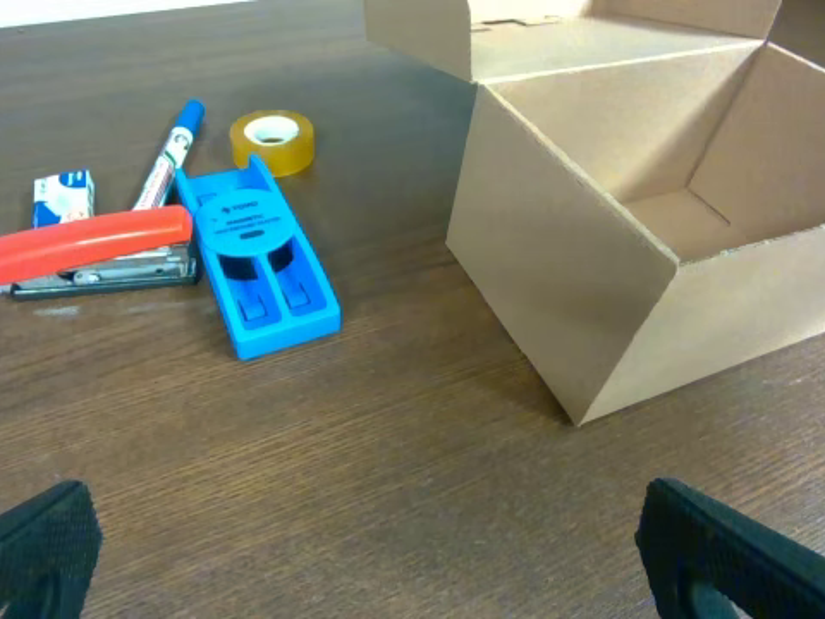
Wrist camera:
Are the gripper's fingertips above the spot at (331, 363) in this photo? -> No.
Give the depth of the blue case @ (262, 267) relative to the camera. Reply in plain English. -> 282 millimetres from the camera.
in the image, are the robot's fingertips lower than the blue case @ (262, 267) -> Yes.
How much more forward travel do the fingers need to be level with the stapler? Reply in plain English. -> The stapler is 184 millimetres ahead.
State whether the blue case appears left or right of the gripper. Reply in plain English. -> It's left for the blue case.
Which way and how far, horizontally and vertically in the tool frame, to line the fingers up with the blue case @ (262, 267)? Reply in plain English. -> Go 57 millimetres to the left and 32 millimetres down.
